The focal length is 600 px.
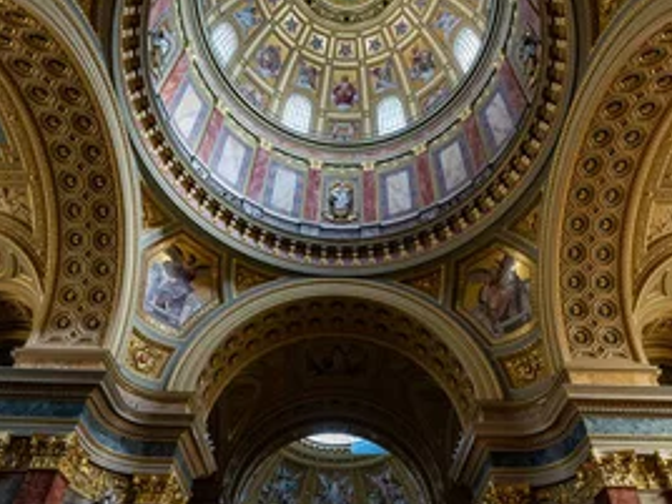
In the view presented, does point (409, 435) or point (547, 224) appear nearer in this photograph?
point (547, 224)

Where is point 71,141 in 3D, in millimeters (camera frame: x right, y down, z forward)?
(-5738, -2323, 13351)

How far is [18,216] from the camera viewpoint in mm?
13992

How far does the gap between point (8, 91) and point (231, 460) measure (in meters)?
12.7

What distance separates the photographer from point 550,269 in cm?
1365

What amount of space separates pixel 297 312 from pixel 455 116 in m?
7.76

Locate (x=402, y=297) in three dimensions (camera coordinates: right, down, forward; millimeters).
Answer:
(1803, 1282, 15960)

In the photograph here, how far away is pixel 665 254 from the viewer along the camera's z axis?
13.9 meters

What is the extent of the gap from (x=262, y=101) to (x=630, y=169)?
12.1m

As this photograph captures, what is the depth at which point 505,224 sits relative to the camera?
15039 mm

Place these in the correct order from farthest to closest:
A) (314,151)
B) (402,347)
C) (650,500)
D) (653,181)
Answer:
(314,151) → (402,347) → (653,181) → (650,500)

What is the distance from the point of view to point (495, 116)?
17.2 meters

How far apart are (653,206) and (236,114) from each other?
39.8 feet

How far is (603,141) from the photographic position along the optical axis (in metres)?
13.1

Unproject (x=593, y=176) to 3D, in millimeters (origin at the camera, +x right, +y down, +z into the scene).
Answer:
(5731, -1606, 13413)

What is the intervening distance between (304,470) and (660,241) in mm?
21572

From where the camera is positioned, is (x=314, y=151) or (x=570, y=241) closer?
(x=570, y=241)

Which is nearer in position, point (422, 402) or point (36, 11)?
point (36, 11)

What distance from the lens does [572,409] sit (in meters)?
11.9

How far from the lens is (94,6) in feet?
40.5

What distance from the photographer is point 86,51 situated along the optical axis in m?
12.3

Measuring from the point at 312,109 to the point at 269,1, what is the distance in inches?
156

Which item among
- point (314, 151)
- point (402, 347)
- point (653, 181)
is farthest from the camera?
point (314, 151)
